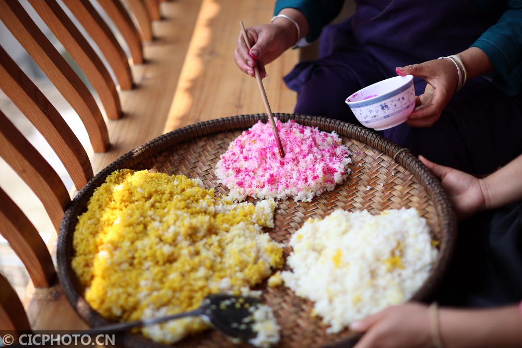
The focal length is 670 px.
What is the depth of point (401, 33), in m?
1.219
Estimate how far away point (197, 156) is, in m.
1.192
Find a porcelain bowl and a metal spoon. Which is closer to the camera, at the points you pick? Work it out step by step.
Porcelain bowl: pixel (384, 103), depth ≈ 103.8 cm
Metal spoon: pixel (209, 309), depth ≈ 88.8 cm
Comparison: 88.8 < 103.8
Answer: metal spoon
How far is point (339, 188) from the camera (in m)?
1.120
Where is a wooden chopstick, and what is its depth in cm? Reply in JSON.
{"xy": [264, 95], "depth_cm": 112.7}
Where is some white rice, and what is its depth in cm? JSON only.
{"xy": [359, 262], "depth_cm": 91.9}
